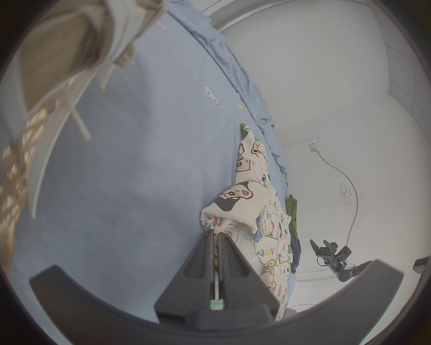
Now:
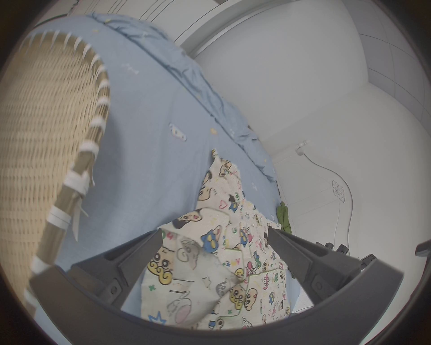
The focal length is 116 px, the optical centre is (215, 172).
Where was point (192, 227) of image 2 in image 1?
[244, 206]
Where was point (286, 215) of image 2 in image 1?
[295, 209]
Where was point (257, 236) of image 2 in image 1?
[276, 225]
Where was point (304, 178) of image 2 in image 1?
[314, 174]
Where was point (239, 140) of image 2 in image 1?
[260, 123]
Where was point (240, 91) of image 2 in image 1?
[258, 76]
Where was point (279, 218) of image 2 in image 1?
[288, 211]
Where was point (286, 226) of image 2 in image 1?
[293, 219]
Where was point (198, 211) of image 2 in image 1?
[245, 184]
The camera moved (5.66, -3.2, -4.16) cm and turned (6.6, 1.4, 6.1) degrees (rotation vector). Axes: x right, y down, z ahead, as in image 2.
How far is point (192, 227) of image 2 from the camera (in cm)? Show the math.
Match in image 1: (244, 206)
Lens distortion: small
Without the rotation = (244, 206) rotated by (-6.6, -1.4, -6.1) degrees = (246, 217)
Disparity in x = 246 − 192 = 54 px
Pixels from centre = 246 − 215 = 31 px
Depth = (focal length × move right − pixels from centre × move ahead) ÷ disparity = (116 × 5.66 − 31 × (-4.16)) ÷ 54 = (656.56 − (-128.96)) ÷ 54 = 785.52 ÷ 54 = 14.5 cm
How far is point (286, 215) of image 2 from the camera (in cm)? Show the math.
Match in image 1: (295, 209)
Lens distortion: too large to triangulate
Depth by eye ≈ 64.8 cm
